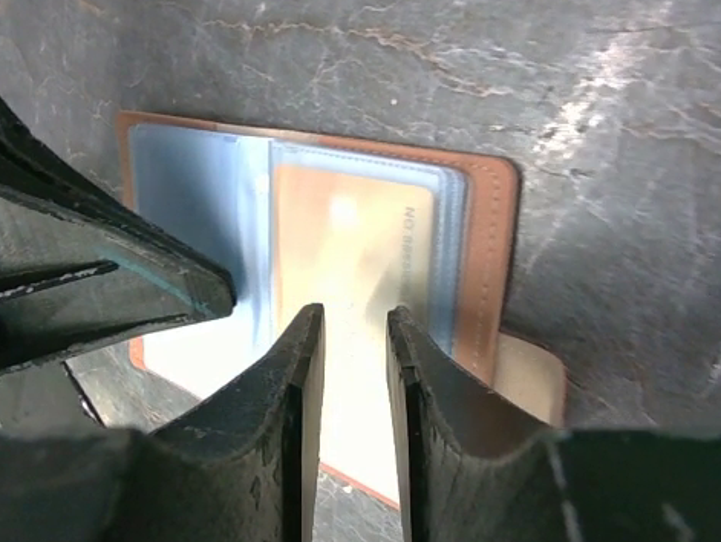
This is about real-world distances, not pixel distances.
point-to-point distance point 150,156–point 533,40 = 15.5 cm.
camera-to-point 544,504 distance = 4.2 cm.
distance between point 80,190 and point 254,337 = 7.3 cm.
